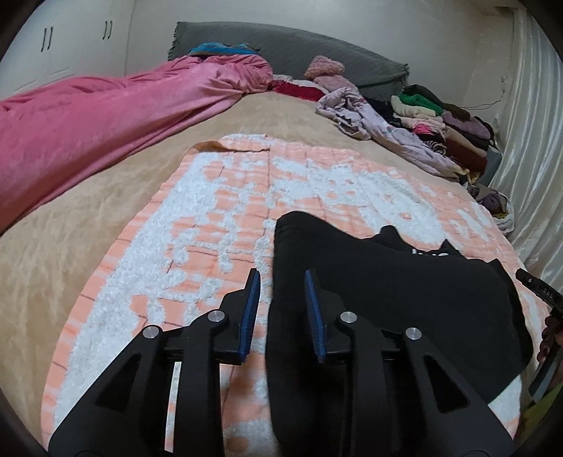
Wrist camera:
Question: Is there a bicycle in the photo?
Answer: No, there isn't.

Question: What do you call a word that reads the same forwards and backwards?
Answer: A palindrome

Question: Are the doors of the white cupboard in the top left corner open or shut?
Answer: The cupboard doors are shut.

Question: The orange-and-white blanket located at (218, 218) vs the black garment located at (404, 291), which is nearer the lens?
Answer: the black garment

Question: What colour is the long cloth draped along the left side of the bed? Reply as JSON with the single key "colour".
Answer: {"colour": "pink"}

